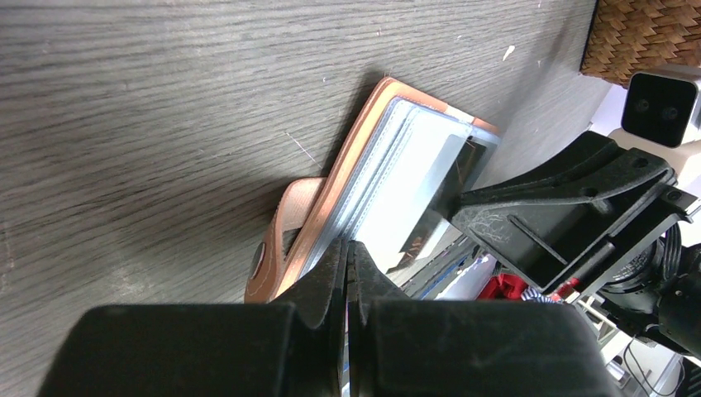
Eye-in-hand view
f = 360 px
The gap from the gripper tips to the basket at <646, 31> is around 27 centimetres.
